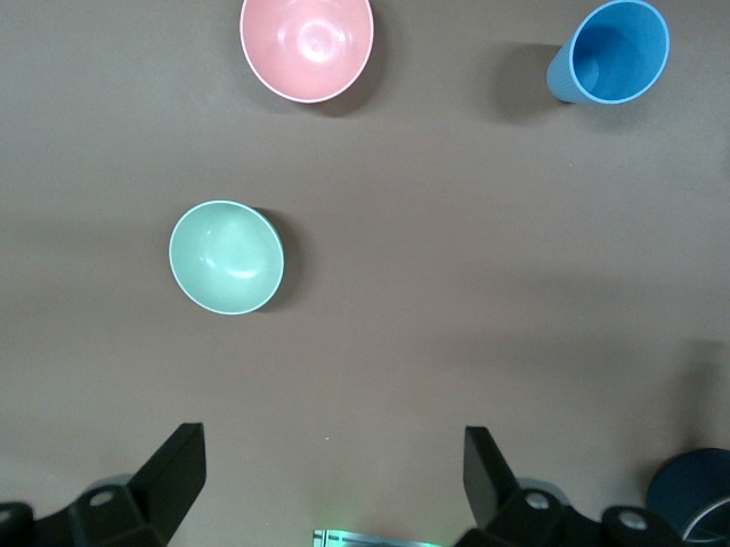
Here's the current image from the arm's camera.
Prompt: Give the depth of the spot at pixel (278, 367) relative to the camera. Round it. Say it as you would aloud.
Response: sixty centimetres

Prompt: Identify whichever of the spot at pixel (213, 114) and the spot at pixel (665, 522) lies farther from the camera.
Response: the spot at pixel (213, 114)

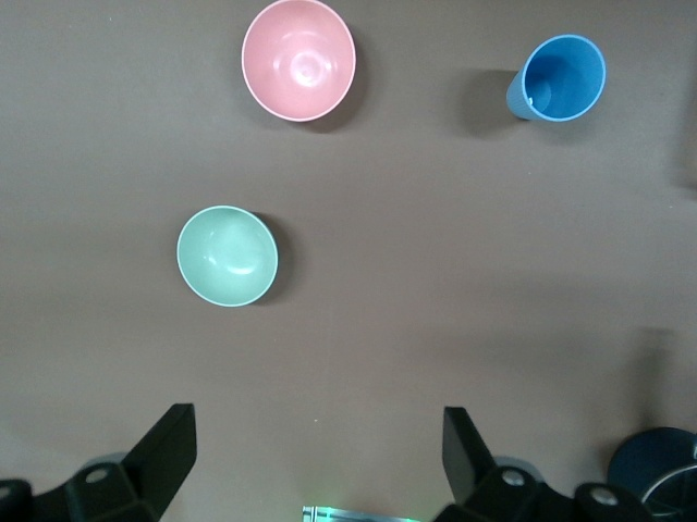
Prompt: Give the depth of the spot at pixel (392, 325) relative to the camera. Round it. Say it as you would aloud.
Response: sixty-one centimetres

